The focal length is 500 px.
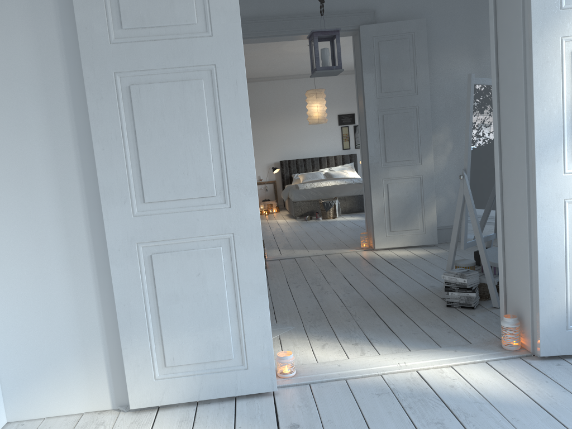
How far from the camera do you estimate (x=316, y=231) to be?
23.4 feet

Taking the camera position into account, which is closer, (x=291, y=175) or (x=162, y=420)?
(x=162, y=420)

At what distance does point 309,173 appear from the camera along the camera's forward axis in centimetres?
1016

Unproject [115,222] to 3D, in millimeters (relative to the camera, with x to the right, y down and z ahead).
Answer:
(-727, -7, 2117)

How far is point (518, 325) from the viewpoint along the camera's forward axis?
2476 millimetres

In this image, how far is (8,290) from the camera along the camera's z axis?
2.19 m

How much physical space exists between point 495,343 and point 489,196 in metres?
1.23

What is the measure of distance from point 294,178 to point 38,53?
27.7ft

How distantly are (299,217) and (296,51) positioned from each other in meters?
2.79

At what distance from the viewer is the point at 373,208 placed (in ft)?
17.4

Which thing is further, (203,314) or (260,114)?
(260,114)

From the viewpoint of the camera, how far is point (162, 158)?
210 cm

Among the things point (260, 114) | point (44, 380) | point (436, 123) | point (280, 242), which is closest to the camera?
point (44, 380)

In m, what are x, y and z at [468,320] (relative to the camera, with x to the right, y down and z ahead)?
(1.11, 0.59, 3.01)

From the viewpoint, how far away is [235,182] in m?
2.14

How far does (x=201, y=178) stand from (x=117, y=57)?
596 mm

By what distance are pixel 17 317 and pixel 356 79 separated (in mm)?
4298

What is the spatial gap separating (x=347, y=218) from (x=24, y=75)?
657cm

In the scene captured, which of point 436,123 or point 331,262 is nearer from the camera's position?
point 331,262

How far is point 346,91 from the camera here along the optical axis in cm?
1073

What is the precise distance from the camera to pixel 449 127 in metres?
5.34

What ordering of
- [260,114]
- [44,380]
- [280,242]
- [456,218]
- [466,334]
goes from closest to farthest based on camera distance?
1. [44,380]
2. [466,334]
3. [456,218]
4. [280,242]
5. [260,114]

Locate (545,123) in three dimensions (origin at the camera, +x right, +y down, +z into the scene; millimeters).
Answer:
(1168, -452, 2229)
